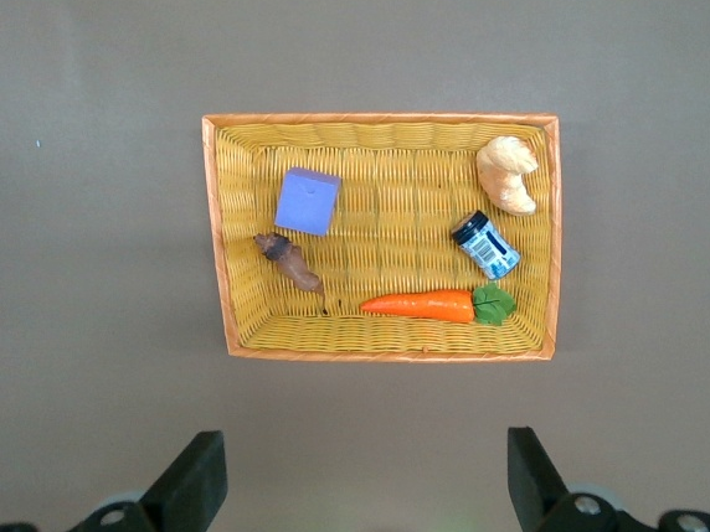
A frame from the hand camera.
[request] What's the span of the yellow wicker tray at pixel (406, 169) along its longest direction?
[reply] around 15.6 inches
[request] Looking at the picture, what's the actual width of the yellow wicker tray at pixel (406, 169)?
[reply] around 11.1 inches
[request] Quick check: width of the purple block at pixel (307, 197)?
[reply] around 2.3 inches
